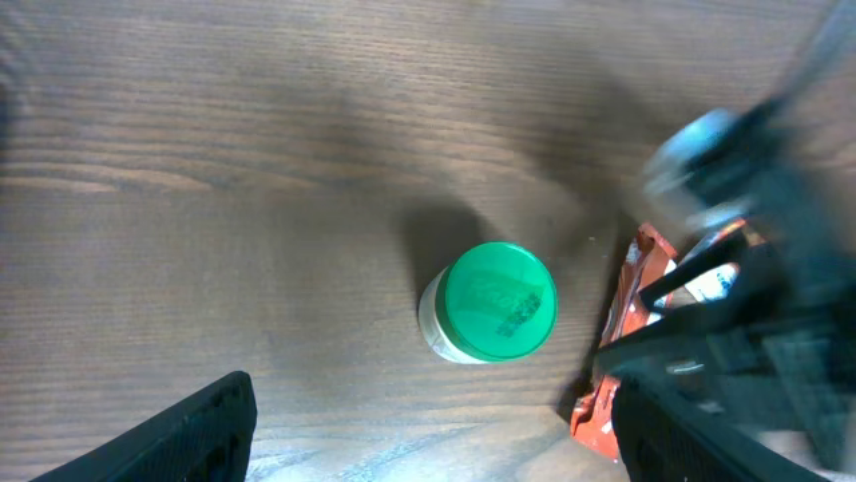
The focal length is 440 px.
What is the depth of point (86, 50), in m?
0.311
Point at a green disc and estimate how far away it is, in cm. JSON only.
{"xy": [498, 305], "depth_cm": 23.7}
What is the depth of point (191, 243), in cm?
29.0
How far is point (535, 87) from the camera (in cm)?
38.8
